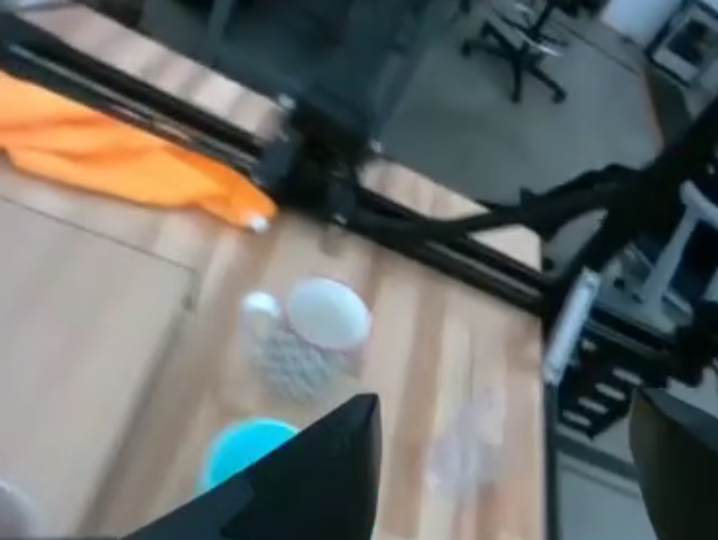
Operator: Would the blue mug at [250, 439] survive a crop that discards the right half of the image?
Robot: Yes.
Operator: Suppose a sheet of paper hides the photo's right half. Would most of the blue mug at [250, 439] be hidden?
Robot: No.
